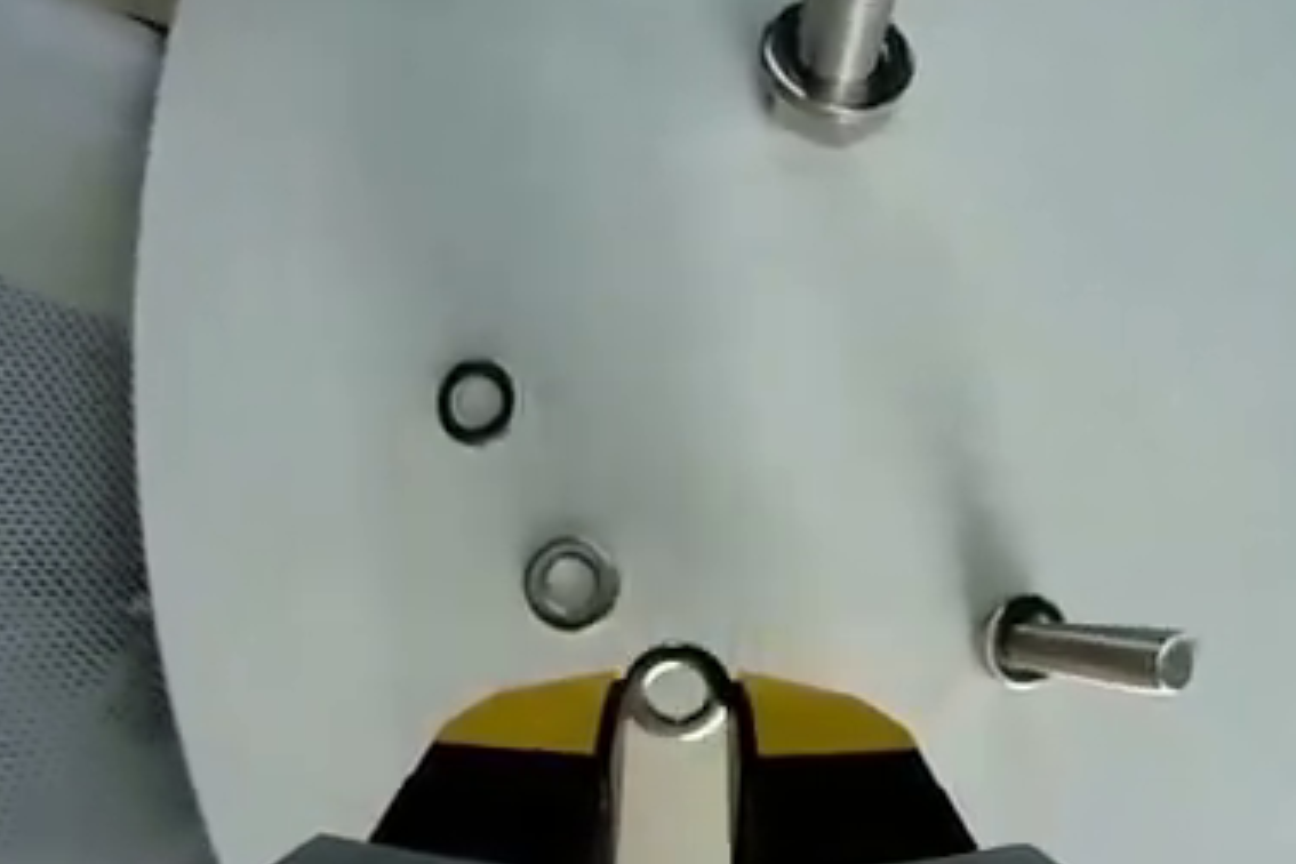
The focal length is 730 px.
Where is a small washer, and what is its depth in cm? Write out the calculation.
Location: (570, 581)
Edges: (538, 552), (601, 615)
Span in pixels = √((601 − 538)² + (615 − 552)²) = 89 px
Real span ≈ 1.8 cm
Distance = focal length × real span ÷ span in pixels = 730 × 1.8 ÷ 89 = 14.8 cm
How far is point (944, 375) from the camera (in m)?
0.149
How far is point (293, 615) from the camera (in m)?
0.146
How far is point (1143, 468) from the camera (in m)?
0.139
